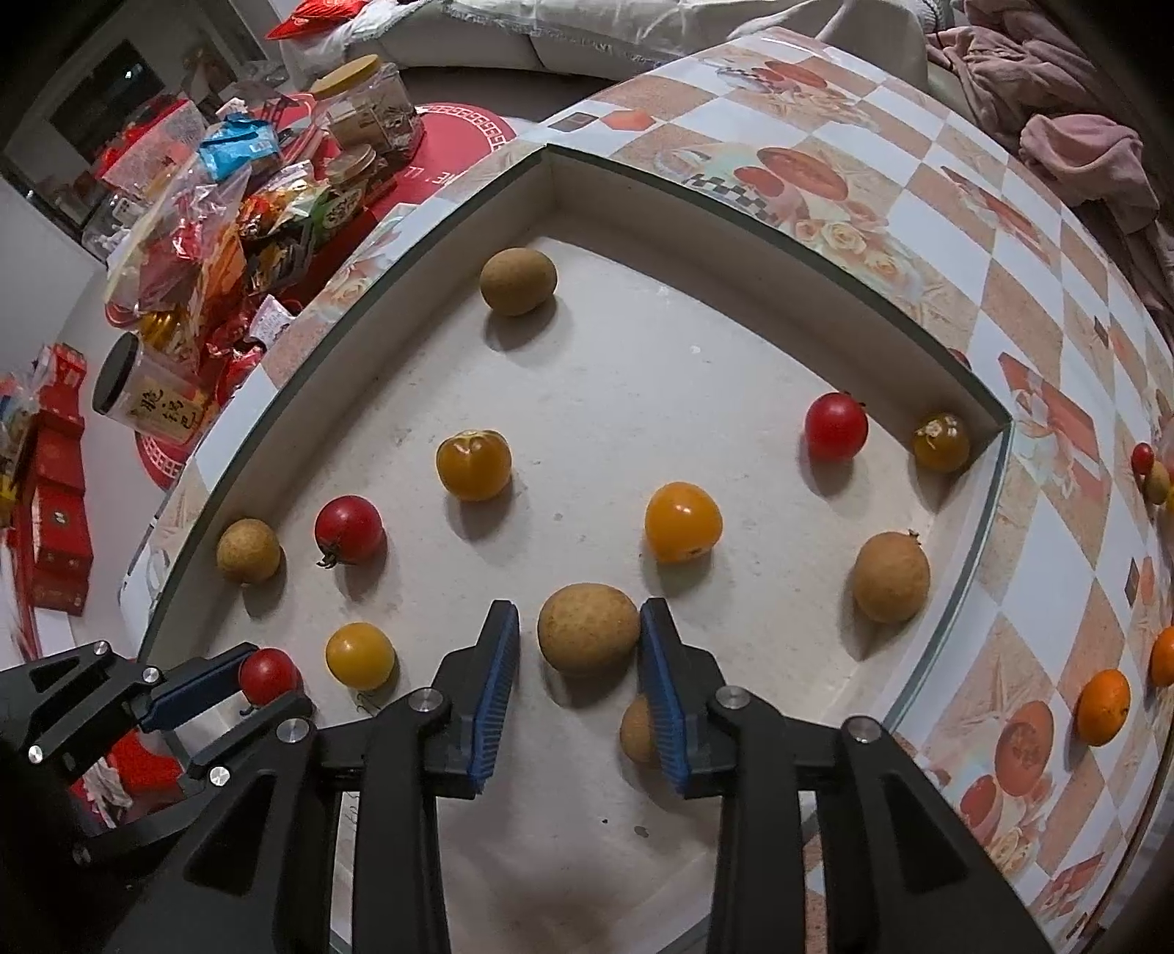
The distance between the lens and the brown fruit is 10.8 centimeters.
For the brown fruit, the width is 2.6 centimeters.
